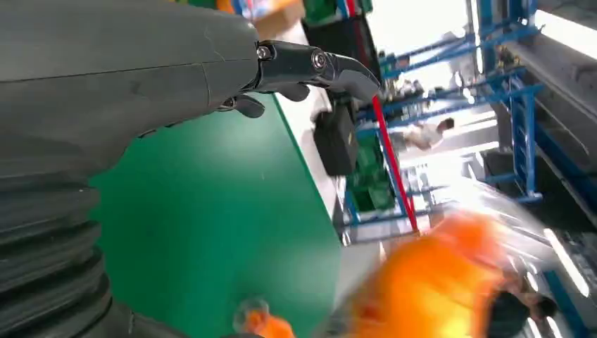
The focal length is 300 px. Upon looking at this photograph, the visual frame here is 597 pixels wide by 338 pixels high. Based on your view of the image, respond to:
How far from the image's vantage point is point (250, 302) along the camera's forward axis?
0.559 m

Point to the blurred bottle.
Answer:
(430, 282)

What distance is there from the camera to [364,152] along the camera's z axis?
2.792 m

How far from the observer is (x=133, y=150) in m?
0.405
